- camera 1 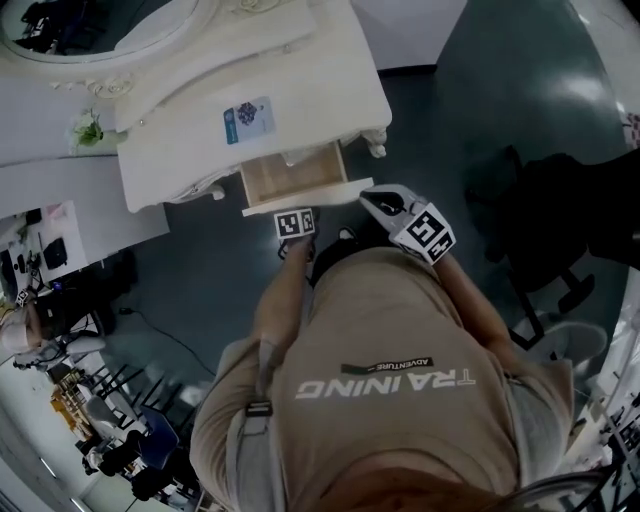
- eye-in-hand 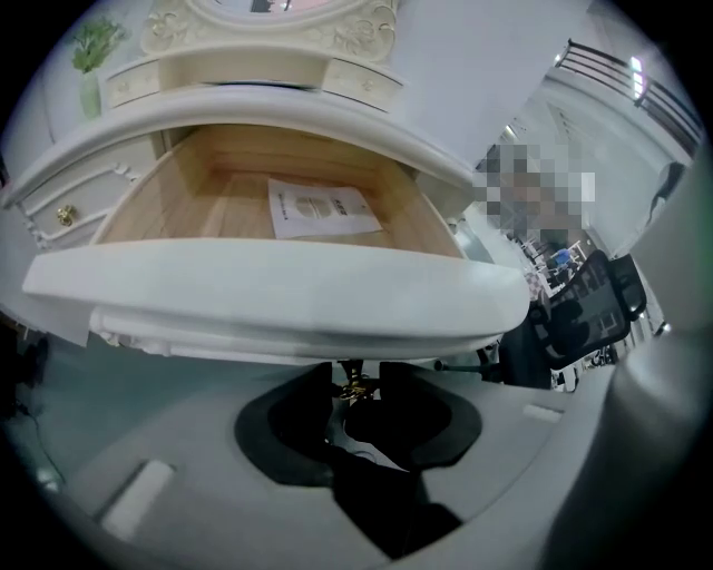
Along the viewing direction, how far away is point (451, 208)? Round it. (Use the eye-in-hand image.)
Approximately 0.27 metres.
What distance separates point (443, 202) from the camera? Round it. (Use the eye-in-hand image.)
Approximately 0.25 metres.
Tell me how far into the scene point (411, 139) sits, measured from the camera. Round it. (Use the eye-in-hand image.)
Approximately 0.14 metres.
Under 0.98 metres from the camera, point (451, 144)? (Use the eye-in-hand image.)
Yes.
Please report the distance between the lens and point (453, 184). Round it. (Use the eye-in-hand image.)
Approximately 0.20 metres.
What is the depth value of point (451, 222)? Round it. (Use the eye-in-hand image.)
Approximately 0.29 metres.
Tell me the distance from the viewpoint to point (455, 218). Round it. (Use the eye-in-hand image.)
Approximately 0.29 metres.
